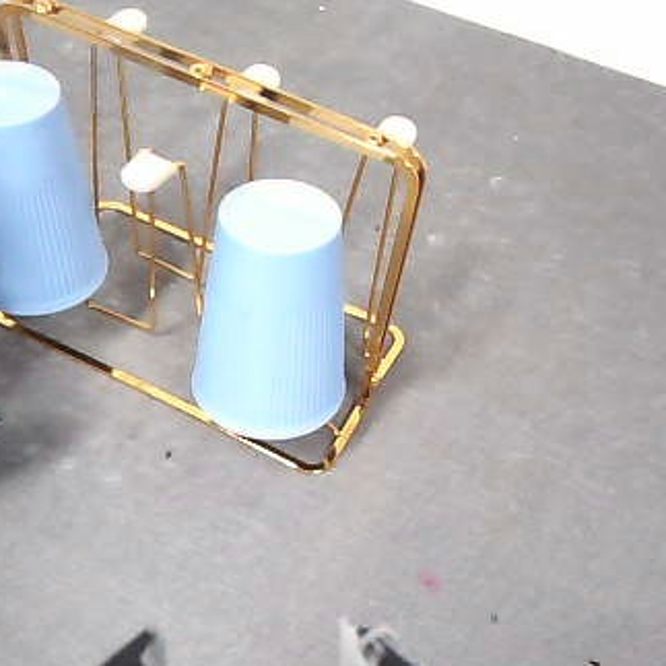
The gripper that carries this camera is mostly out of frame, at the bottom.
Query: how far is the blue cup at column 21, row 196 off the gripper line vertically in the hand cam
In inches, please.
Result: 1.4 in up.
Query: State the lateral offset of the blue cup at column 21, row 196 with respect to the gripper tips. In inches, please.
Result: 4.5 in to the left.
Query: How far must the end effector move forward until its tips are level with the blue cup at column 21, row 196? In inches, please.
Result: 13.4 in.
